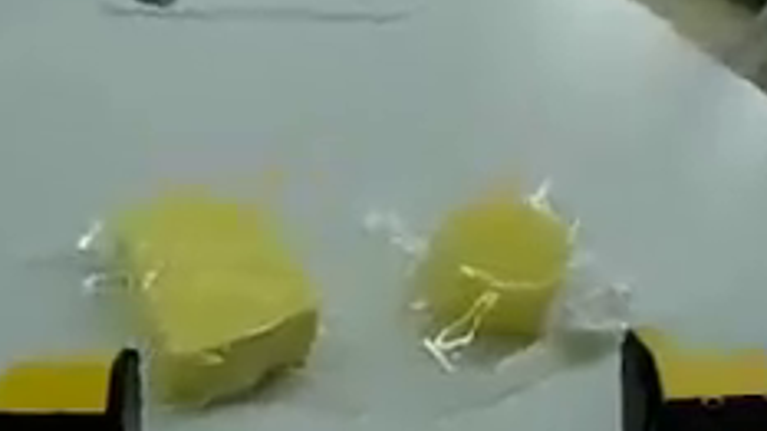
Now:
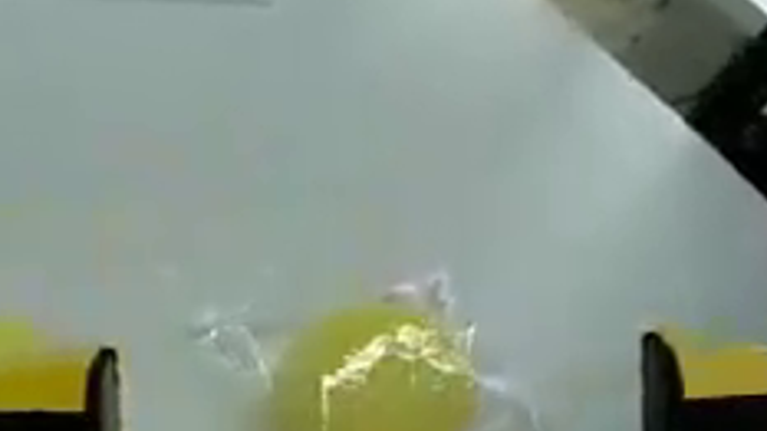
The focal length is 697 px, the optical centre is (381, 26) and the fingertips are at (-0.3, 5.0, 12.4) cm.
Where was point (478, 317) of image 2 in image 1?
[579, 214]
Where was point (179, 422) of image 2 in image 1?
[360, 288]
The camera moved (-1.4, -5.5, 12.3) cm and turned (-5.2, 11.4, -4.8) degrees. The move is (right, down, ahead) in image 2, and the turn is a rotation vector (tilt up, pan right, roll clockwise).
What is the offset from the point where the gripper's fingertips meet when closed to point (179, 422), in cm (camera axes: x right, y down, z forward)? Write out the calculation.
In image 1: (360, 288)
Lens distortion: too large to triangulate
Estimated depth: about 23.0 cm
Right of the camera: about -7.8 cm
Down from the camera: about 15.3 cm
Offset = (right, down, depth) - fingertips = (-7.8, 15.3, 23.0) - (-0.3, 5.0, 12.4) = (-7.5, 10.3, 10.6) cm
Between the fingers? no
